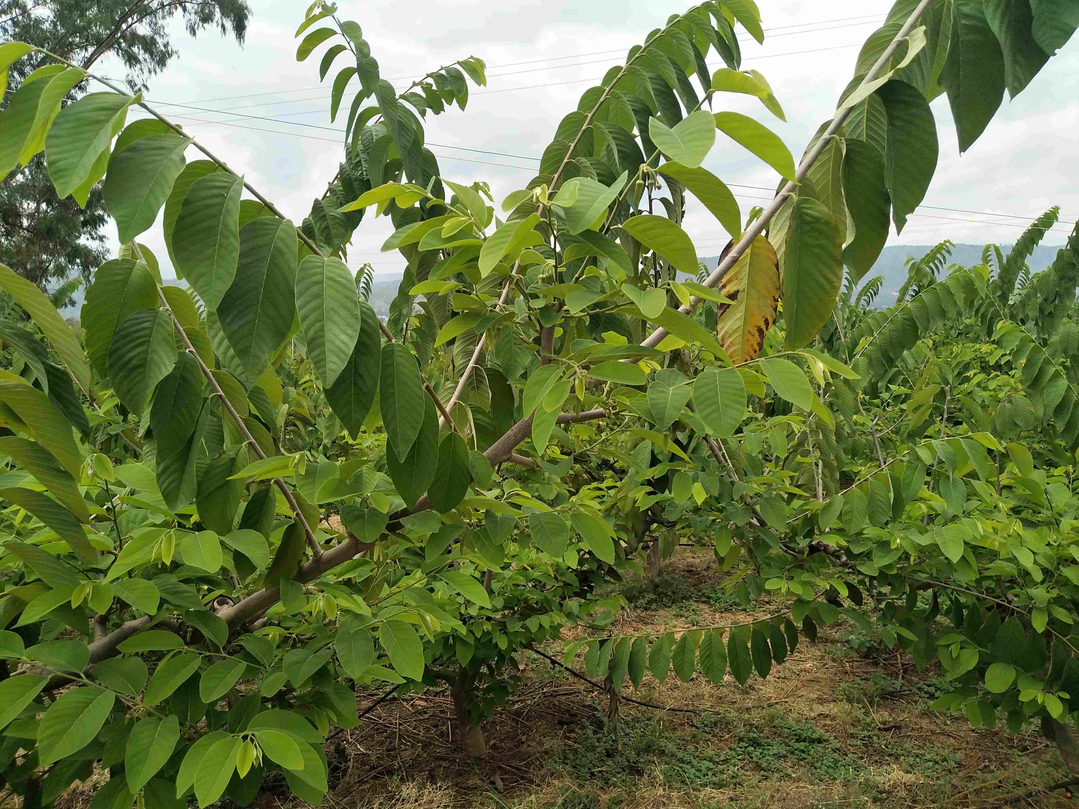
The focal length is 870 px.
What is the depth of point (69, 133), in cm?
85.3
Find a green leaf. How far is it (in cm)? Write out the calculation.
Location: (260, 292)
Opposite edges: (249, 374), (271, 217)
Size in pixels = sqrt((271 - 249)**2 + (374 - 217)**2) = 159 px
Physical size ~ 16.1 cm
Depth = focal length * physical size / size in pixels = 870 * 16.1 / 159 = 88.1 cm
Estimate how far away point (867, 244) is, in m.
0.897
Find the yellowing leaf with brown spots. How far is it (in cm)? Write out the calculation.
Location: (749, 301)
Opposite edges: (735, 362), (763, 236)
Size in pixels = sqrt((763 - 735)**2 + (362 - 236)**2) = 129 px
Physical size ~ 14.4 cm
Depth = focal length * physical size / size in pixels = 870 * 14.4 / 129 = 97.1 cm
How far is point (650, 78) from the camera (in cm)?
121.5
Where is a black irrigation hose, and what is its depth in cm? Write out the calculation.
Location: (604, 687)
Opposite edges: (527, 648), (719, 711)
Size in pixels = sqrt((719 - 527)**2 + (711 - 648)**2) = 202 px
Physical size ~ 59.3 cm
Depth = focal length * physical size / size in pixels = 870 * 59.3 / 202 = 255.4 cm
